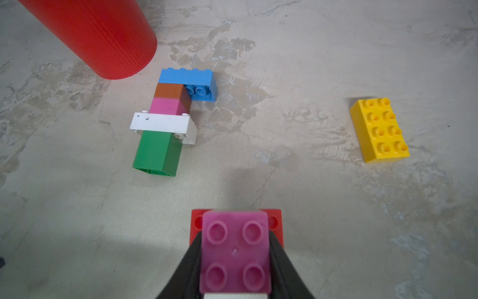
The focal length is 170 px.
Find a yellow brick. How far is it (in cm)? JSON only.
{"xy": [384, 146], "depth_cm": 17.0}
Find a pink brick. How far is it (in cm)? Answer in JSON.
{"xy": [163, 106], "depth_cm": 19.0}
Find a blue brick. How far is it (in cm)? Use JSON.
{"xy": [198, 80], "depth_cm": 19.8}
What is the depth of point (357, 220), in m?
0.171
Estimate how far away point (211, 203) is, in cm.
18.5
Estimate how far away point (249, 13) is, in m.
0.281
